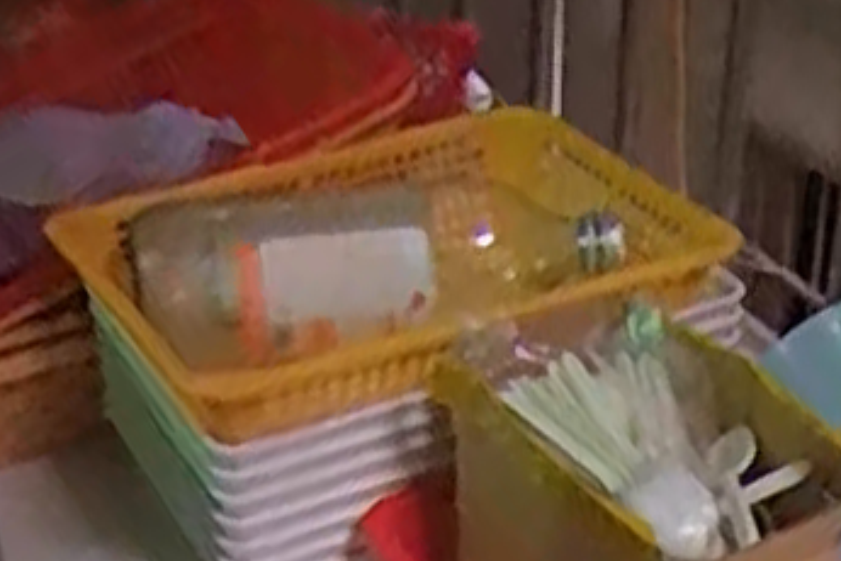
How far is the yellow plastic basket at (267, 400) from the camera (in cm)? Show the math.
Endpoints: (125, 336), (688, 195)
Real span ≈ 30.2 cm
Span in the image = √((688 − 125)² + (336 − 195)²) = 580 px
Focal length ≈ 1620 px
Depth = focal length × real span ÷ span in the image = 1620 × 30.2 ÷ 580 = 84.4 cm
